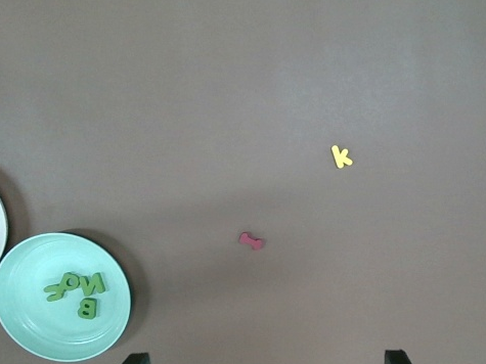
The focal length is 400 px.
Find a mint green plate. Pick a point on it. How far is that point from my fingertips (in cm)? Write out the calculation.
Where the fingertips would meet: at (268, 357), depth ≈ 16.4 cm
Mint green plate: at (50, 329), depth ≈ 60.0 cm
Ahead = object depth - fingertip depth = 60.0 - 16.4 = 43.6 cm
Right of the fingertips ≈ -36.2 cm
Down from the fingertips ≈ 11.8 cm
Total distance = √(ahead² + right² + down²) = √(43.6² + (-36.2)² + 11.8²) = 57.9 cm
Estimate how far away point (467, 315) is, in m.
0.621
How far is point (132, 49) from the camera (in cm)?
54.2
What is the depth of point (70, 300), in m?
0.594
